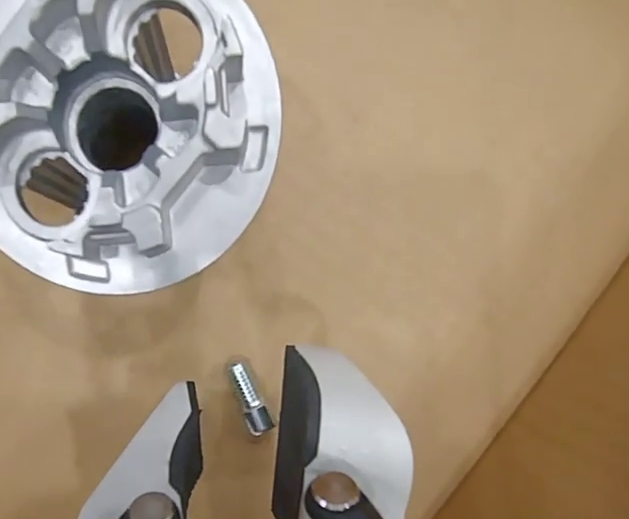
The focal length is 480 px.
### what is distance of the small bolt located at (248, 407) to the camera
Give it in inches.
5 in

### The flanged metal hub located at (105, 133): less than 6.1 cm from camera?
no

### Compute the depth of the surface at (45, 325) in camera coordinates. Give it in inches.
5 in

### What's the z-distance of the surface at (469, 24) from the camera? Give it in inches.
6 in

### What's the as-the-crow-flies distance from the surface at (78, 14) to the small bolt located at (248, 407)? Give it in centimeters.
10 cm

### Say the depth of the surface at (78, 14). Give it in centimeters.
8 cm

